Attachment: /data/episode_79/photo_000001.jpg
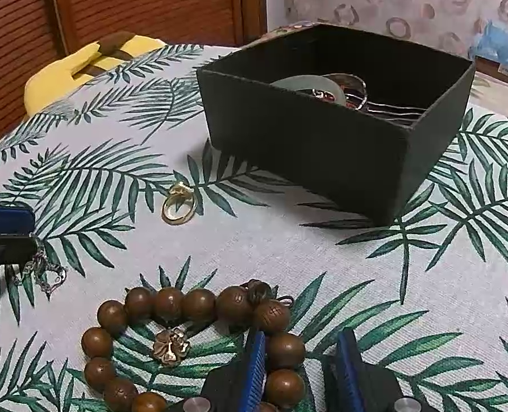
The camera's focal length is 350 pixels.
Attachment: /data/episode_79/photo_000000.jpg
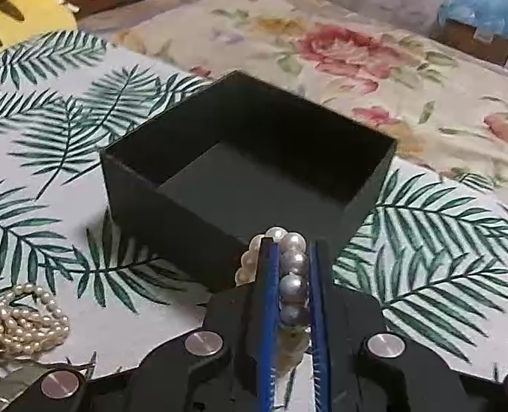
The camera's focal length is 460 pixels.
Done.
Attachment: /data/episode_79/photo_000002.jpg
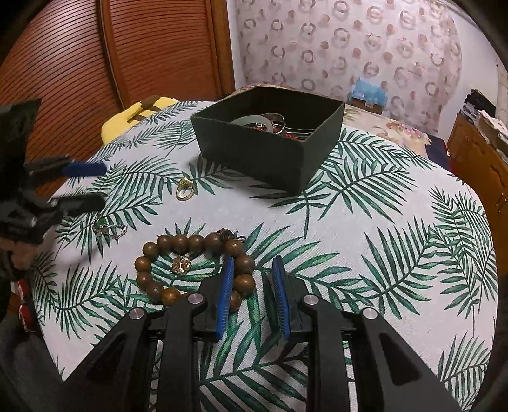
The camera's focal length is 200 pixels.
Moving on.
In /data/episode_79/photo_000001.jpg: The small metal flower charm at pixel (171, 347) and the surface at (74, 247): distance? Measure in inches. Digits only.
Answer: 3.6
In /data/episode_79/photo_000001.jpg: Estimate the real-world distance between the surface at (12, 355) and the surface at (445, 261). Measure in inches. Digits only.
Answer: 8.5
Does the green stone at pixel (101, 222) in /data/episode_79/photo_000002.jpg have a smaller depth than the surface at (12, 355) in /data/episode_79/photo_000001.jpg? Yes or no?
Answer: no
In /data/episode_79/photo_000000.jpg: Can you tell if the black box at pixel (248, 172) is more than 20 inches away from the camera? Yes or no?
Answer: no
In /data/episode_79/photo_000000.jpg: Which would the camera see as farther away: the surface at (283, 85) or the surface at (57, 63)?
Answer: surface at (283, 85)
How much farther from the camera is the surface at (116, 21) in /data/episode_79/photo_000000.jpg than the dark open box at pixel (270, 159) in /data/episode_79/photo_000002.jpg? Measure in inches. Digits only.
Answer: 32.5
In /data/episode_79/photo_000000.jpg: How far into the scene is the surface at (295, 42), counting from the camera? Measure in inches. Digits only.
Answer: 45.6
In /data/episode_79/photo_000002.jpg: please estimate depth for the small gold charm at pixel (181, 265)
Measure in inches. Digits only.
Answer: 5.3
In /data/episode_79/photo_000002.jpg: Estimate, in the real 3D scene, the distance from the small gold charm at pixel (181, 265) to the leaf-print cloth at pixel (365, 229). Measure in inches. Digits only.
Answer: 5.9
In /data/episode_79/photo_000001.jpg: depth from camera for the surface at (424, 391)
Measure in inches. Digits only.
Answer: 4.0
